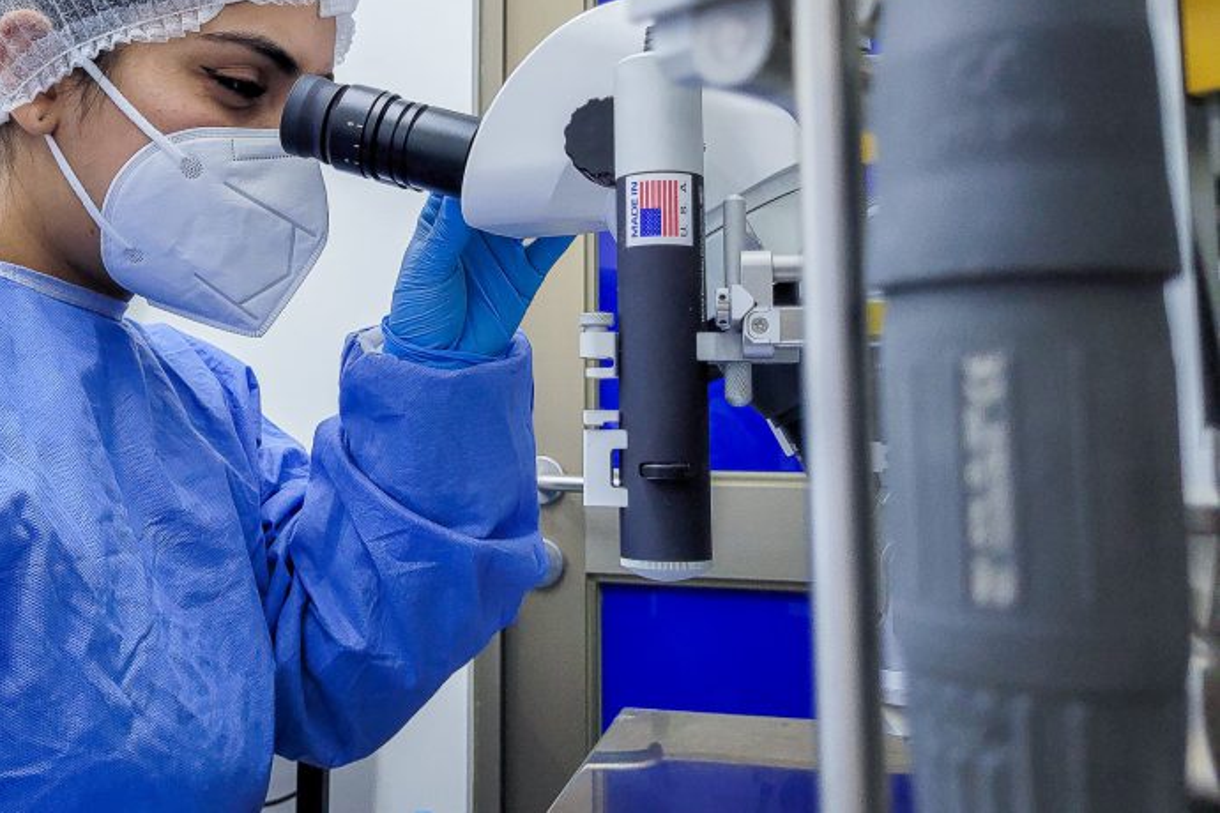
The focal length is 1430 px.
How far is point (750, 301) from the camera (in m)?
0.524
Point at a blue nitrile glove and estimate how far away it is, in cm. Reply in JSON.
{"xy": [464, 288], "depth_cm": 73.0}
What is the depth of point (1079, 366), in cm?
30.1
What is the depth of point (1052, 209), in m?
0.304
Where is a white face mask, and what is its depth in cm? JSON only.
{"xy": [209, 221], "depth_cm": 71.7}
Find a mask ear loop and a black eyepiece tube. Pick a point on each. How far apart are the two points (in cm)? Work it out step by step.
Mask ear loop: pixel (137, 115), depth: about 70.5 cm
Black eyepiece tube: pixel (377, 135), depth: about 60.6 cm
Difference across the image: about 12.4 cm
Depth difference = 70.5 - 60.6 = 9.9 cm
Total distance = sqrt(difference across the image^2 + depth difference^2) = sqrt(12.4^2 + 9.9^2) = 15.9 cm
